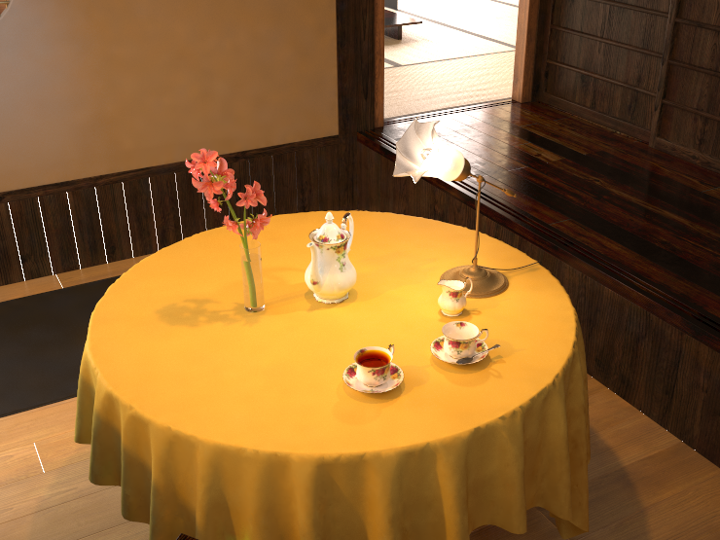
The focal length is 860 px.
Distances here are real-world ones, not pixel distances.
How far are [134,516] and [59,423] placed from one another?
1.10 m

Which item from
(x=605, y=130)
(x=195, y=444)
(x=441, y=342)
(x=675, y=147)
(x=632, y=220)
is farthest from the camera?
(x=605, y=130)

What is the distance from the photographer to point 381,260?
103 inches

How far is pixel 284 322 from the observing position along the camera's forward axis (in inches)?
89.6

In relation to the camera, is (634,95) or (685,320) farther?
(634,95)

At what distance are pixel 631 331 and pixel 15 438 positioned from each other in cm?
217

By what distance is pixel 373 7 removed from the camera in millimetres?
4314

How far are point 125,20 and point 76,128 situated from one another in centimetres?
52

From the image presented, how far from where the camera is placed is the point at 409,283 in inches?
97.2

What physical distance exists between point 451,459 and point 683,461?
133 cm

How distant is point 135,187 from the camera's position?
4.09 metres

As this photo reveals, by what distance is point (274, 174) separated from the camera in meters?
4.42

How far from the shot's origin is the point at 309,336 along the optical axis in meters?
2.21

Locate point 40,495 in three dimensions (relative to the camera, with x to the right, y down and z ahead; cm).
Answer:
(-100, 71, 271)

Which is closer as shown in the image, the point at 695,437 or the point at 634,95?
the point at 695,437

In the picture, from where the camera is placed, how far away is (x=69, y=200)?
3968mm

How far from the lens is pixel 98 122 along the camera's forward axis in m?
3.90

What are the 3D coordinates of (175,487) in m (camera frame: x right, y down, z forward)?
(-0.42, 0.49, 1.95)

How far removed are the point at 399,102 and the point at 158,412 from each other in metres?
3.44

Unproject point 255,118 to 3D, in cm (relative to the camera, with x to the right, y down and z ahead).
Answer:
(-51, -74, 425)

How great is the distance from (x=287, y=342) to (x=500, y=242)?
86 centimetres

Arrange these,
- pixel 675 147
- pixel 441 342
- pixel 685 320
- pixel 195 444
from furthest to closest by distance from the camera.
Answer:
1. pixel 675 147
2. pixel 685 320
3. pixel 441 342
4. pixel 195 444

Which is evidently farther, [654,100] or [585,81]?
[585,81]
